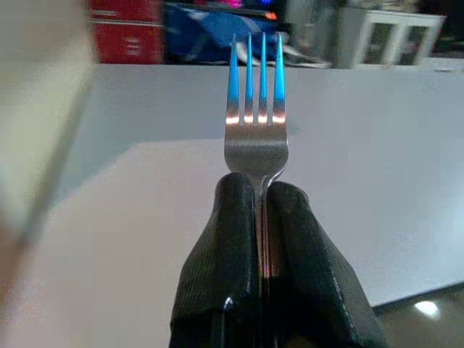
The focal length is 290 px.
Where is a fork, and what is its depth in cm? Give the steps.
Pixel: (255, 143)
Opposite edges: (230, 169), (285, 166)
Size in the image = sqrt((285 - 230)^2 + (169 - 166)^2) = 55 px
True size: about 2.2 cm
Distance = focal length * true size / size in the image = 290 * 2.2 / 55 = 11.6 cm
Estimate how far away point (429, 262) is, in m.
0.21
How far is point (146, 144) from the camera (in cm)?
33.5
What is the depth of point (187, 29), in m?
0.84
